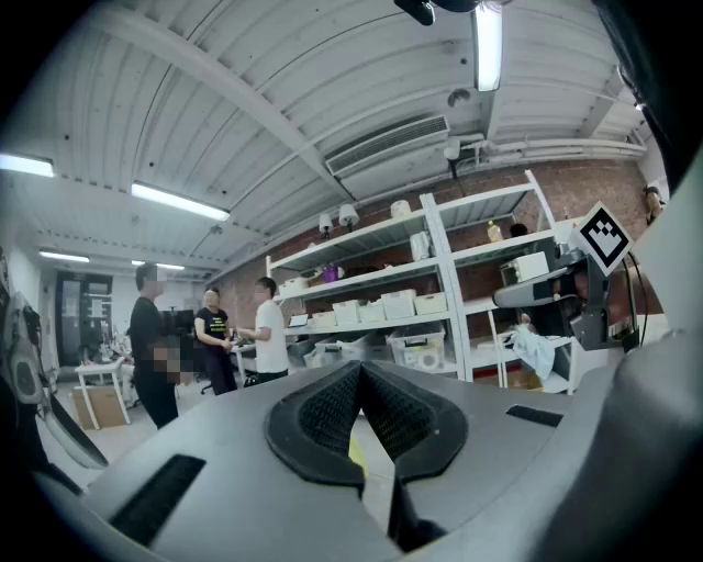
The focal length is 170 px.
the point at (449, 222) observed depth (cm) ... 155.6
